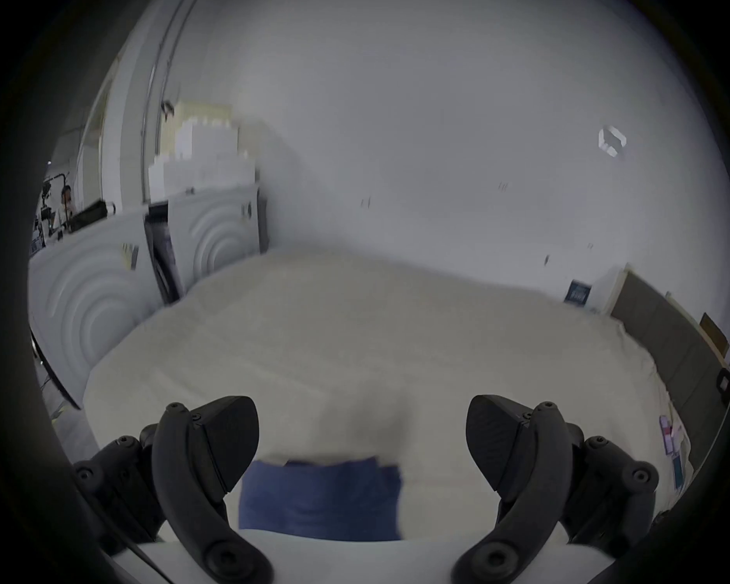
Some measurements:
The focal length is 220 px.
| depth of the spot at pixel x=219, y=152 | 752 mm |
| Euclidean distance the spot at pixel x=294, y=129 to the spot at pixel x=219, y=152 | 427 mm |
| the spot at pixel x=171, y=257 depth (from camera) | 648 mm |
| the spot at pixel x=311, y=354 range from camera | 485 mm |
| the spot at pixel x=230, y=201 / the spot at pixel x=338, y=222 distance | 565 mm |
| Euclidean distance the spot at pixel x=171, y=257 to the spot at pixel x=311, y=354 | 722 mm |
